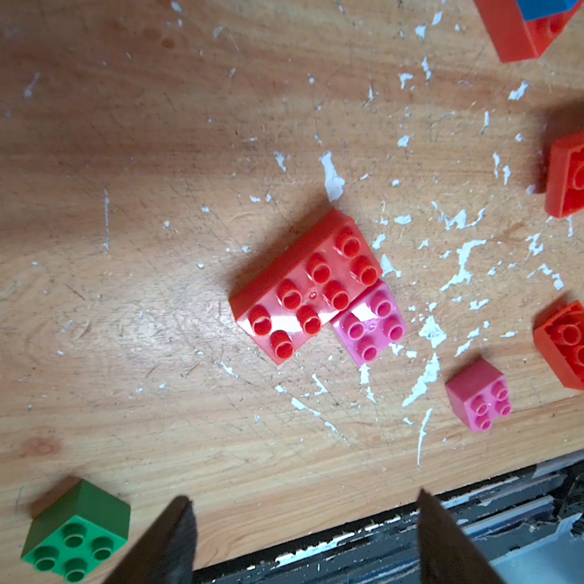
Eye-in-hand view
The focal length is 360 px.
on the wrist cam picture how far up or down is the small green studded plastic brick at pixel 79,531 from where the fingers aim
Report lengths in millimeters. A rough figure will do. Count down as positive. 69
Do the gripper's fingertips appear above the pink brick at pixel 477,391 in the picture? no
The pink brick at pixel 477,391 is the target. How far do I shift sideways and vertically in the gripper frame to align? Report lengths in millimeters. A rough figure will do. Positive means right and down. 111, 56
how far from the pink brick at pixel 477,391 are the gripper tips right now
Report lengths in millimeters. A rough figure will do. 170
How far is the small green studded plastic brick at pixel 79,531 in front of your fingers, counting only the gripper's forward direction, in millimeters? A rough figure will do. 40
